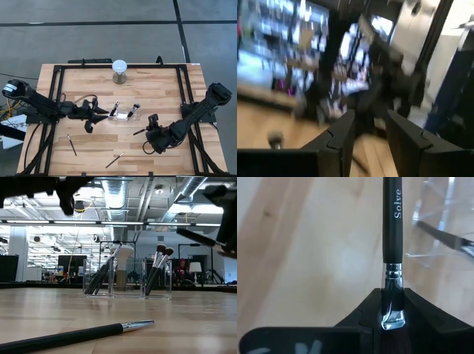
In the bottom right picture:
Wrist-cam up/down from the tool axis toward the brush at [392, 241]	up
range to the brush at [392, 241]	97 millimeters
